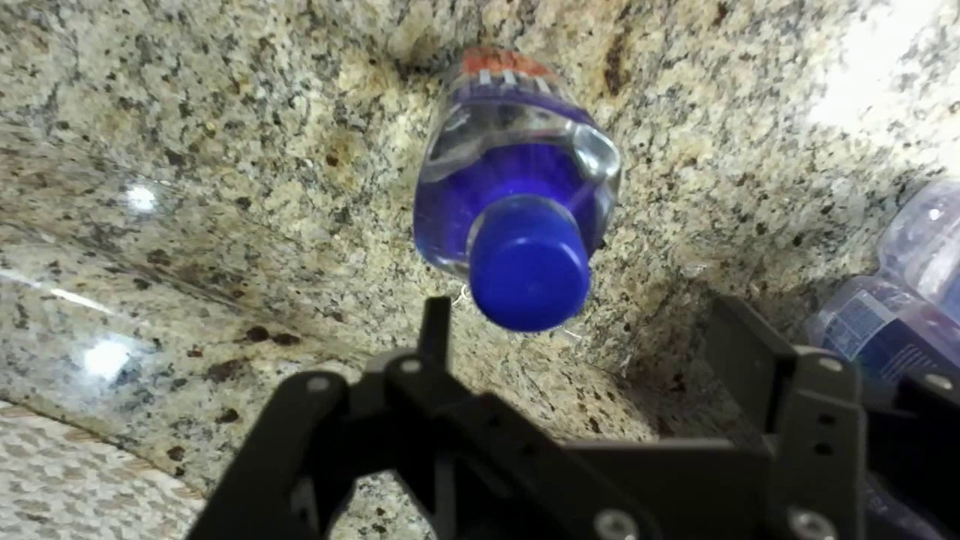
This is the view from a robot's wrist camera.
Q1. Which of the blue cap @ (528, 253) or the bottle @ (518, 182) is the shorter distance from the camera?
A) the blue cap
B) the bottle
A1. A) the blue cap

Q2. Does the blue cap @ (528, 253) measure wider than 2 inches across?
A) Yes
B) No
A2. B) No

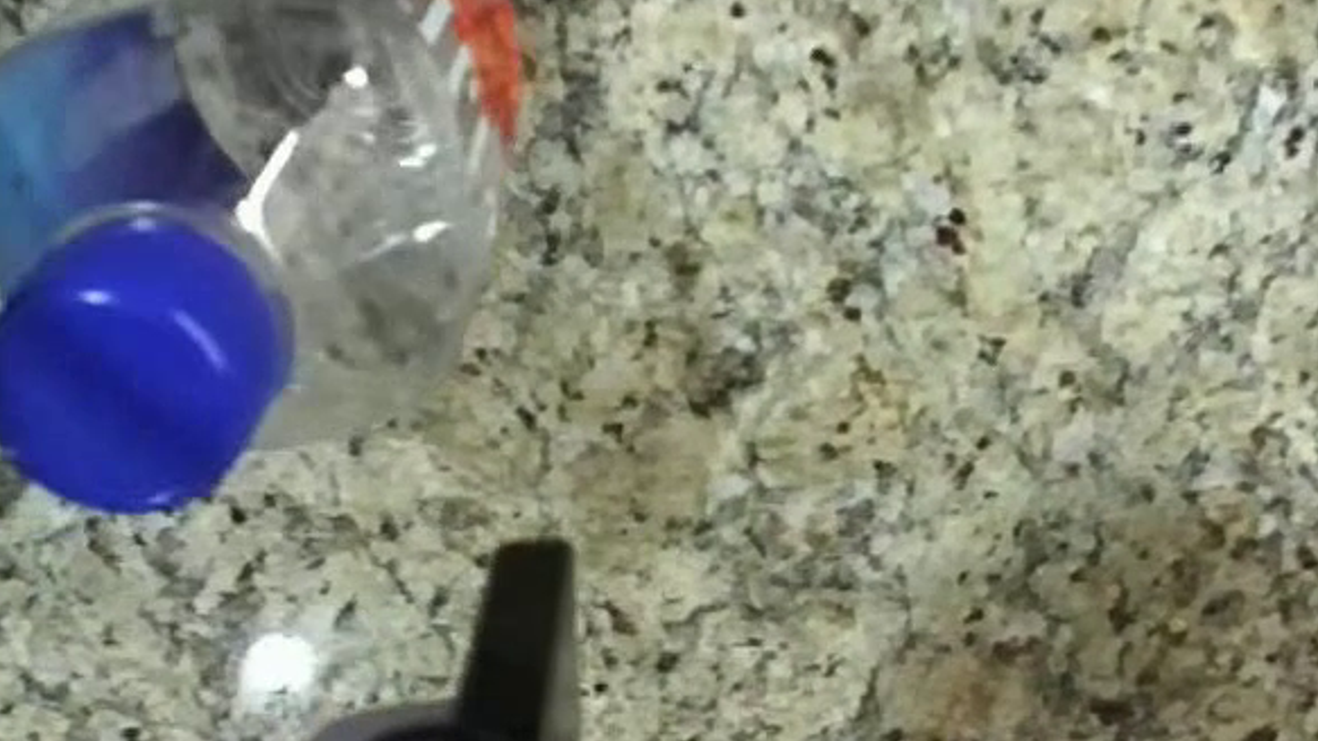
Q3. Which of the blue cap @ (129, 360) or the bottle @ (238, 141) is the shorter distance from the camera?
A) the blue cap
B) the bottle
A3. A) the blue cap

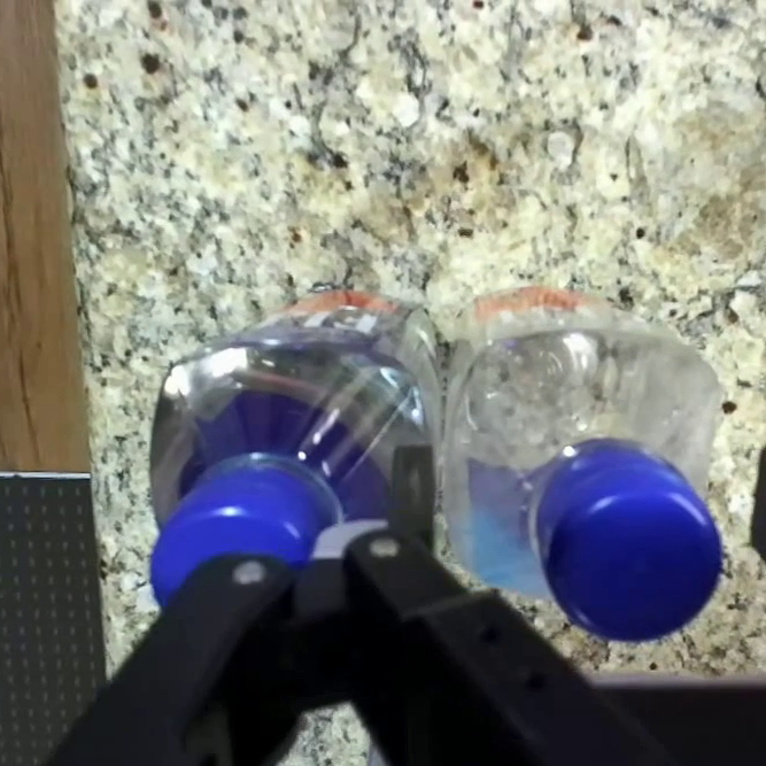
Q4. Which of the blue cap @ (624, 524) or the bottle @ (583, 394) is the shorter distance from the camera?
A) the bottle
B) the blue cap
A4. B) the blue cap

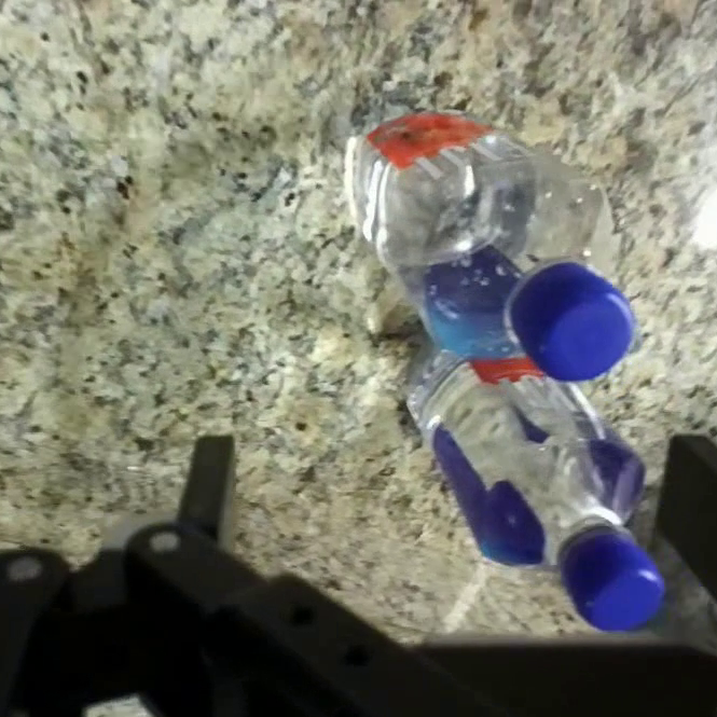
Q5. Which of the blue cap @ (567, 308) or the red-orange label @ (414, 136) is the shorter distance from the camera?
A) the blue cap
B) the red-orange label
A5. A) the blue cap

